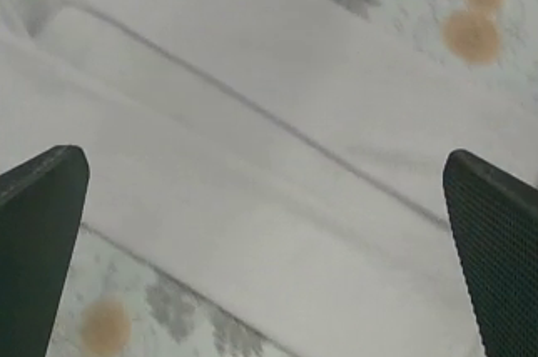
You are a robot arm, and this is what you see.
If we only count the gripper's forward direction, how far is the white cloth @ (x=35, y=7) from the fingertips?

27.3 cm

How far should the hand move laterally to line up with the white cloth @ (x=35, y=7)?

left 17.2 cm

